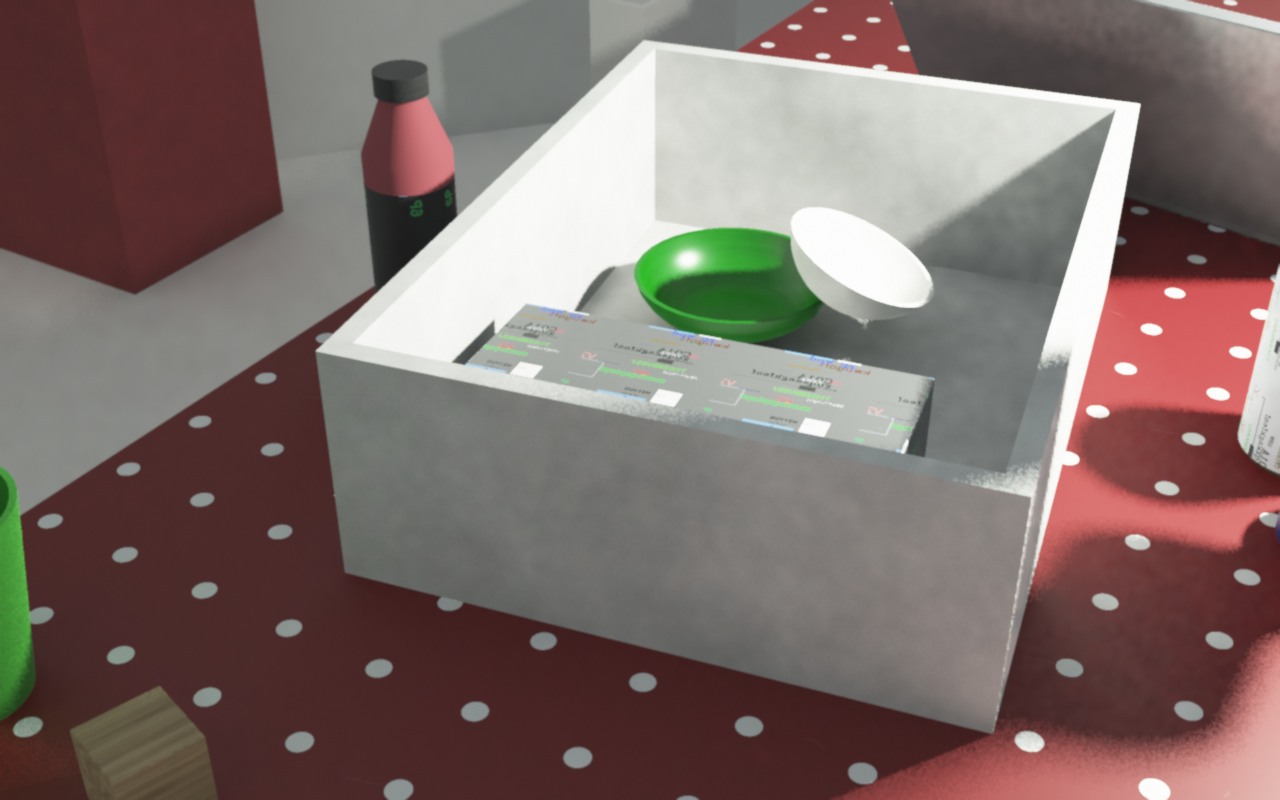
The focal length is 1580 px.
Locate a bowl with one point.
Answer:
[727,284]

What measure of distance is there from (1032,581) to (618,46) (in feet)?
5.46

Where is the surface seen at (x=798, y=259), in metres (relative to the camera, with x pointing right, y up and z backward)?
(0.086, 0.076, -0.856)

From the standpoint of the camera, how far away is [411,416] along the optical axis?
667 millimetres

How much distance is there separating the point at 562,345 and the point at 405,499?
0.12m

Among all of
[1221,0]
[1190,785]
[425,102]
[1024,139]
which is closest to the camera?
[1190,785]

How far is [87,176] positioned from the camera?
8.690ft

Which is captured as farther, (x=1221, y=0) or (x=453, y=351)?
(x=1221, y=0)

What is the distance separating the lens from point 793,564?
635 millimetres

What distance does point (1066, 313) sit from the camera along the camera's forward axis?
2.272ft

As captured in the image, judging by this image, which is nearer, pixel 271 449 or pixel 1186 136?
pixel 271 449

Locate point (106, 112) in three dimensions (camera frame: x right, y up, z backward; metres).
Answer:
(-0.870, 0.469, -2.569)

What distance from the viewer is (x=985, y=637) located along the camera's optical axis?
61.9 cm

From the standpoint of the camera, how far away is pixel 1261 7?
1.39 meters

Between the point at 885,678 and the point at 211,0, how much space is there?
2.35 m

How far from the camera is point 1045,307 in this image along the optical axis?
93.4 centimetres

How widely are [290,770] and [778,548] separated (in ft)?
0.70

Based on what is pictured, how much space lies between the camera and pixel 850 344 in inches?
35.38
